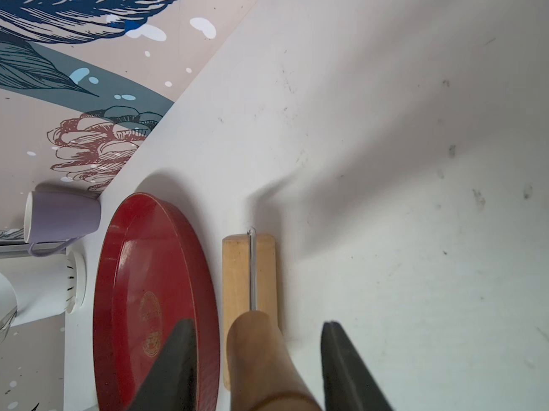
Q: Could you estimate how far the red plate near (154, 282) is from the fingertips of the gripper? Reply in plain English.
A: About 30.5cm from the red plate.
Q: Tell me how far the end effector's fingertips are from the wooden rolling pin near (272, 399). Reply in plain English.
A: Something like 2.3cm.
